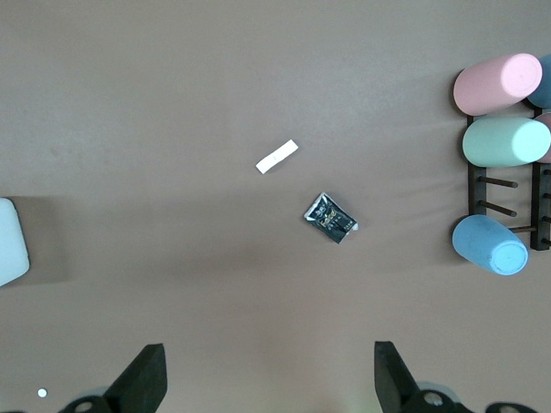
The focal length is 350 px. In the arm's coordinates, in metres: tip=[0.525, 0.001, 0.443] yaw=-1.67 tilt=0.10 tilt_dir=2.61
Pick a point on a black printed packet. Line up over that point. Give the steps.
Black printed packet: pixel (325, 214)
Going straight down, the gripper lands at: (296, 201)
Gap right in the image: about 0.048 m
Gap up in the image: about -0.018 m
Image right, in the arm's axes = (cos(yaw), sin(yaw)) = (cos(-1.67), sin(-1.67)) = (-0.099, -0.995)
Image up, in the arm's axes = (-sin(yaw), cos(yaw)) = (0.995, -0.099)
Move = gap right * image right + gap up * image up = 0.048 * (-0.099, -0.995) + (-0.018) * (0.995, -0.099) = (-0.023, -0.046) m
New position = tip + move = (0.525, 0.001) + (-0.023, -0.046) = (0.502, -0.045) m
Length of the move = sqrt((-0.023)^2 + (-0.046)^2) = 0.051 m
Lined up already (within 0.02 m)? 0.051 >= 0.02, so no
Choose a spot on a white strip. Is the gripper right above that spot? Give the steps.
White strip: pixel (285, 150)
Going straight down, the gripper lands at: (296, 201)
Gap right in the image: about -0.017 m
Gap up in the image: about 0.085 m
Image right, in the arm's axes = (cos(yaw), sin(yaw)) = (cos(-1.67), sin(-1.67)) = (-0.099, -0.995)
Image up, in the arm's axes = (-sin(yaw), cos(yaw)) = (0.995, -0.099)
Move = gap right * image right + gap up * image up = -0.017 * (-0.099, -0.995) + 0.085 * (0.995, -0.099) = (0.086, 0.008) m
New position = tip + move = (0.525, 0.001) + (0.086, 0.008) = (0.611, 0.009) m
Length of the move = sqrt(0.086^2 + 0.008^2) = 0.086 m
Lined up (within 0.02 m)? 0.086 >= 0.02, so no
